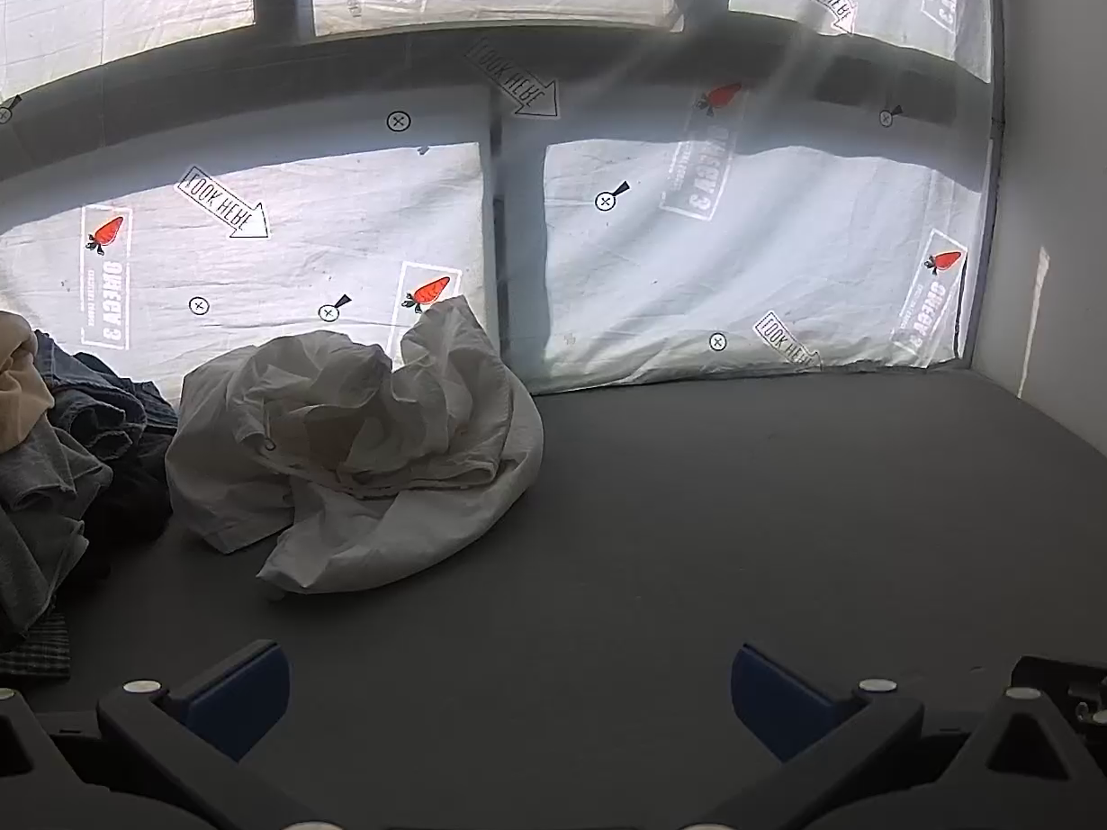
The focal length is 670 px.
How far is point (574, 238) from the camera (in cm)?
86.4
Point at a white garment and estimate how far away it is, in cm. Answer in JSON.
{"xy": [378, 471], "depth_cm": 69.5}
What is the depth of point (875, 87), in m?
0.764
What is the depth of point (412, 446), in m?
0.697
